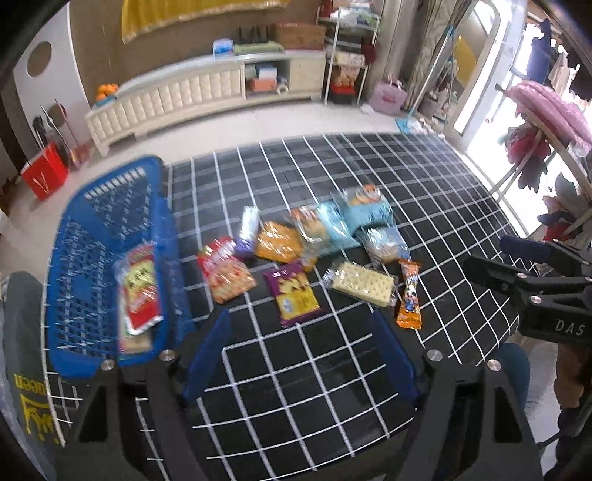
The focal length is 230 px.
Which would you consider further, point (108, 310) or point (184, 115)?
point (184, 115)

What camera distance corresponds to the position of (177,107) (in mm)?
1102

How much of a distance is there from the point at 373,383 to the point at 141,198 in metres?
0.49

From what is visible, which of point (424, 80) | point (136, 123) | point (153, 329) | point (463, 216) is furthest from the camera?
point (424, 80)

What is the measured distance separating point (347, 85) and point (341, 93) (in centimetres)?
9.4

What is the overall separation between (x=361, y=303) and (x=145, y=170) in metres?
0.34

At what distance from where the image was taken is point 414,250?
342 millimetres

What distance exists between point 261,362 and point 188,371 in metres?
0.20

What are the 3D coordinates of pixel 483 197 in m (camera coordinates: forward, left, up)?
(0.442, -0.486, 0.135)

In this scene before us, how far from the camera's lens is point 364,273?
0.30 meters

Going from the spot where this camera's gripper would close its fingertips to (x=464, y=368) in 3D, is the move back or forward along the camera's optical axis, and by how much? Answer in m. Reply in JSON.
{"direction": "back", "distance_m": 0.072}

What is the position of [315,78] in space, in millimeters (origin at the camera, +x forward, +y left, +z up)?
(1287, -120, 1209)

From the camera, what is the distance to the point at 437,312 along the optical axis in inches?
11.34

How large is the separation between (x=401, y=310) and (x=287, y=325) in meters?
0.15

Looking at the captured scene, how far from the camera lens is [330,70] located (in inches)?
48.15

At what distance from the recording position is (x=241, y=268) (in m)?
0.30

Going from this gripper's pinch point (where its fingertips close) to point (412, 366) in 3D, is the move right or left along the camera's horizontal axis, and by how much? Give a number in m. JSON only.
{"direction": "right", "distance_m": 0.041}

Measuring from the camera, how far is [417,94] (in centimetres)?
136.2

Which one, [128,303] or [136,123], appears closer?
[128,303]

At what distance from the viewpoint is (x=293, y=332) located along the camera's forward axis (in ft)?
0.88

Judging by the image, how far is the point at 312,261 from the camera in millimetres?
312

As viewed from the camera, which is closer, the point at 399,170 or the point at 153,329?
the point at 153,329

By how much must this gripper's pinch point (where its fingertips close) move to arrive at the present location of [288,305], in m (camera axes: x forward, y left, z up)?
(0.146, 0.013, -0.036)

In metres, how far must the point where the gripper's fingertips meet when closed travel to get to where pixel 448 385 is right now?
0.09

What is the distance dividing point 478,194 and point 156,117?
1683mm

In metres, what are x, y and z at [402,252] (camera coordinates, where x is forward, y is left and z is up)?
(0.314, -0.153, -0.007)

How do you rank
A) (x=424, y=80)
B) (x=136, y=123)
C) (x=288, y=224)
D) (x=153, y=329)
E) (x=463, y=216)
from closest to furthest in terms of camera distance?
(x=153, y=329)
(x=288, y=224)
(x=463, y=216)
(x=136, y=123)
(x=424, y=80)
